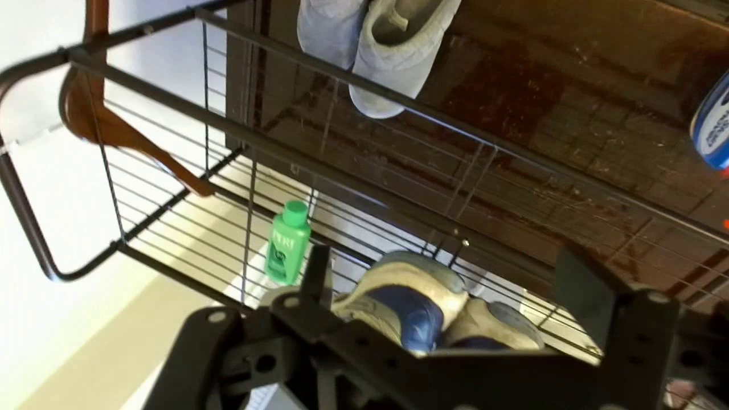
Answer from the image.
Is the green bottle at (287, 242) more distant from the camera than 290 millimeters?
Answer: Yes
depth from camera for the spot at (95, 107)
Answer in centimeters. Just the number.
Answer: 42.7
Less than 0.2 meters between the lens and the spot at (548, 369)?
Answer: Yes
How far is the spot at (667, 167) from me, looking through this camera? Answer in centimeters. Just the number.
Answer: 56.4
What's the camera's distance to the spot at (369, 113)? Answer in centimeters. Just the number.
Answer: 60.7
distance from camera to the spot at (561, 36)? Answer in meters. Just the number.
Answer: 0.518
